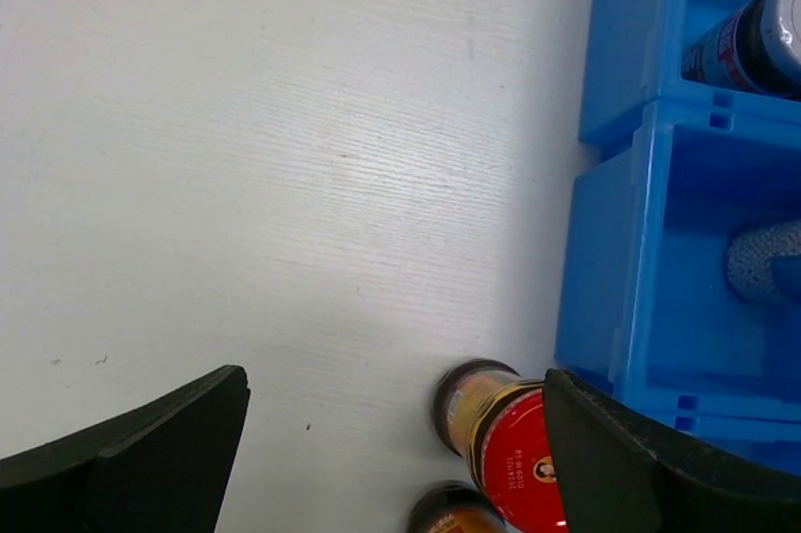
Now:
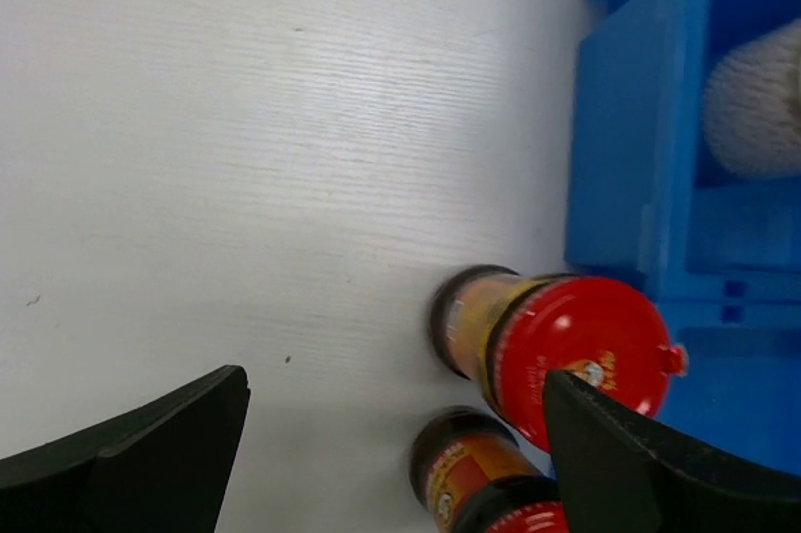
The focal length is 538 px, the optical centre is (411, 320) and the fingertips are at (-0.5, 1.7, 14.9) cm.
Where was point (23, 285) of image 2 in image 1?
[94, 347]
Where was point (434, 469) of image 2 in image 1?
out of view
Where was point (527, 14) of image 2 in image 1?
[533, 153]
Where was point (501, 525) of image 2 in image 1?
out of view
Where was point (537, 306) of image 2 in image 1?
[517, 407]
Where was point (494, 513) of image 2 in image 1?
out of view
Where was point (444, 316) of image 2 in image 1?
[446, 402]
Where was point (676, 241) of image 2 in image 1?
[638, 360]
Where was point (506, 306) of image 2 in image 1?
[494, 402]
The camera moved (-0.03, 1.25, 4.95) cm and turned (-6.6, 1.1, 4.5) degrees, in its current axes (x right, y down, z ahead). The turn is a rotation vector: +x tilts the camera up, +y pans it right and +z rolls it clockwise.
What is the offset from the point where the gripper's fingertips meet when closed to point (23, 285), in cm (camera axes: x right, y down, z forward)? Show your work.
In image 1: (94, 347)
Lens distortion: small
Corrected for the turn = (94, 347) rotated by (6.6, -1.1, -4.5) degrees = (81, 310)
Shift in x = 81 - 23 = 58 px
Pixels from centre = 81 - 411 = -330 px
Depth = (focal length · move right - pixels from centre · move ahead) / shift = (538 · (-0.03) - (-330) · 4.95) / 58 = (-16.14 - (-1633.5)) / 58 = 1617.36 / 58 = 27.9 cm
Right of the camera ≈ -20.4 cm
Down from the camera ≈ -1.8 cm
From the fingertips = (right, down, depth) - fingertips = (-20.4, -1.8, 27.9) - (-0.5, 1.7, 14.9) = (-19.9, -3.5, 13.0) cm
Between the fingers? no
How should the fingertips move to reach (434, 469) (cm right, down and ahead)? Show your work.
In image 1: out of view, so can't triangulate
Estimated depth ≈ 27.7 cm
Right of the camera = (x - centre x) · depth / focal length = (434 - 411) · 27.7 / 538 = 1.2 cm
Down from the camera = (y - centre y) · depth / focal length = (469 - 320) · 27.7 / 538 = 7.7 cm
From the fingertips = (right, down, depth) - fingertips = (1.2, 7.7, 27.7) - (-0.5, 1.7, 14.9) = (1.7, 6.0, 12.8) cm
Between the fingers? no
